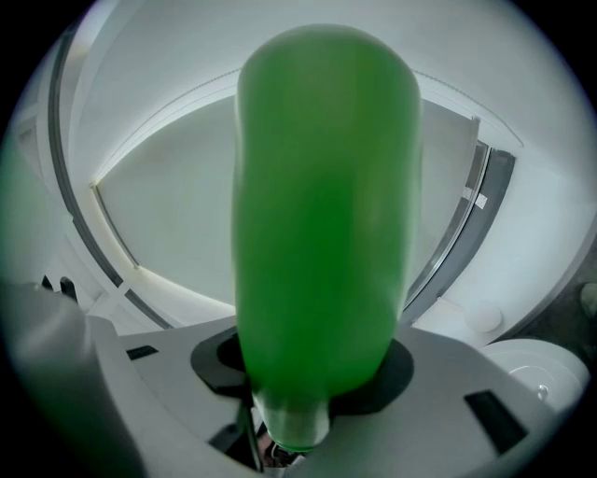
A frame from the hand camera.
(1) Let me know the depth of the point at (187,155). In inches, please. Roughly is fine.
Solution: 9 inches
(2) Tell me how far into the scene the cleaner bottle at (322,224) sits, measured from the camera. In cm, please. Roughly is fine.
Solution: 4 centimetres
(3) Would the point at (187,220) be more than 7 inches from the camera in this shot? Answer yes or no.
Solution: Yes
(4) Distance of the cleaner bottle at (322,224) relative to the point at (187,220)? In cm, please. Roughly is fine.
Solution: 46 centimetres
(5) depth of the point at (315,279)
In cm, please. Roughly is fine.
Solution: 5 centimetres
